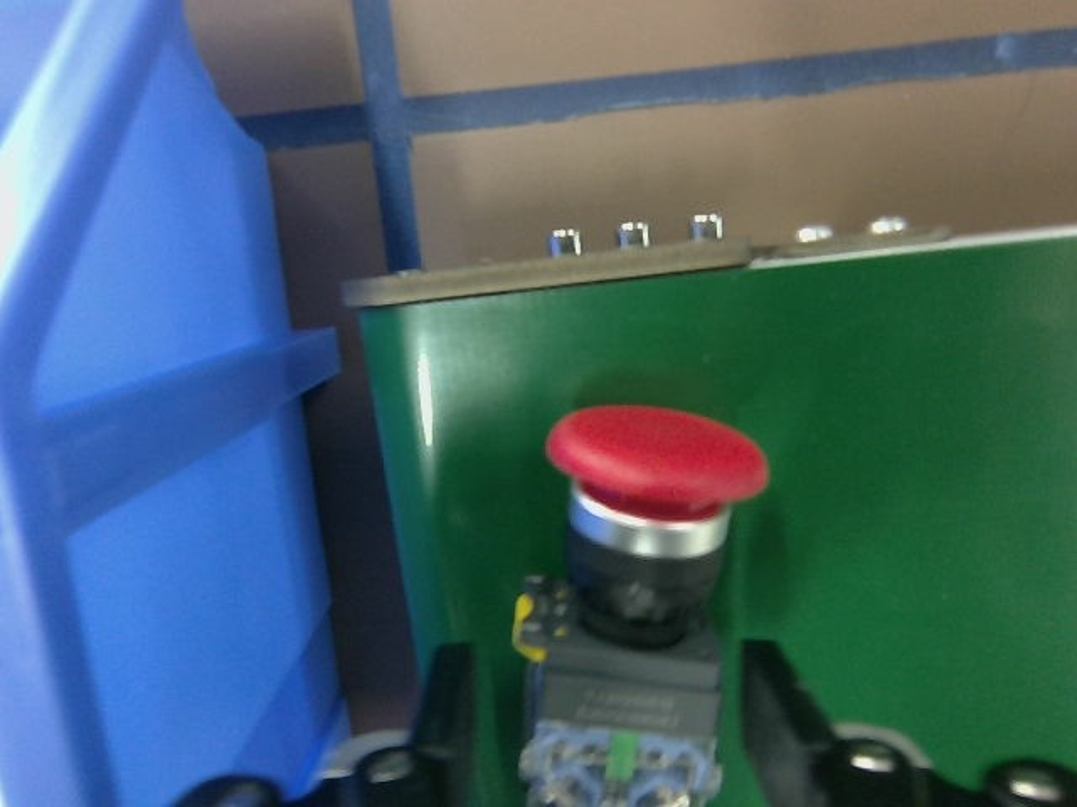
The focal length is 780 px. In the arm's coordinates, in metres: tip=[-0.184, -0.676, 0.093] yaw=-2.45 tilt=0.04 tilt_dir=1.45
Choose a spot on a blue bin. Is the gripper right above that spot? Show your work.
Blue bin: pixel (165, 648)
Going straight down, the gripper lands at: (603, 686)
Gap right in the image ≈ -0.076 m
Gap up in the image ≈ 0.021 m
Image right, in the arm's axes = (cos(yaw), sin(yaw)) = (cos(-2.45), sin(-2.45)) = (-0.770, -0.638)
Image up, in the arm's axes = (-sin(yaw), cos(yaw)) = (0.638, -0.770)
Move = gap right · image right + gap up · image up = -0.076 · (-0.770, -0.638) + 0.021 · (0.638, -0.770) = (0.072, 0.032) m
Target = tip + move = (-0.184, -0.676) + (0.072, 0.032) = (-0.112, -0.644) m
Distance to move = √(0.072² + 0.032²) = 0.079 m
Lined up (within 0.02 m)? 0.079 ≥ 0.02, so no
